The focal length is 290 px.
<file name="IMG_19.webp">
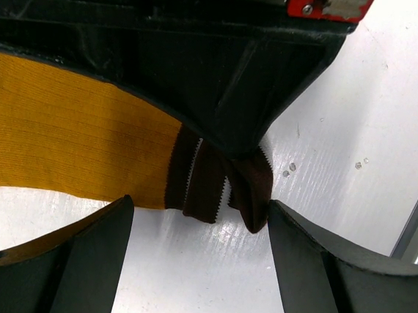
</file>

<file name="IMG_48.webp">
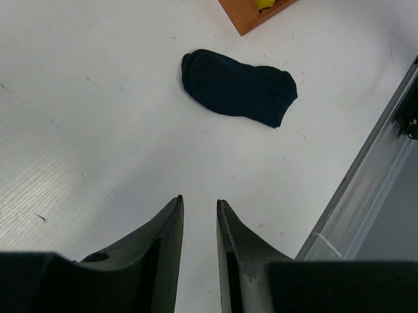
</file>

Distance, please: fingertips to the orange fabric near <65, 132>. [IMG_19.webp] 7.7 cm
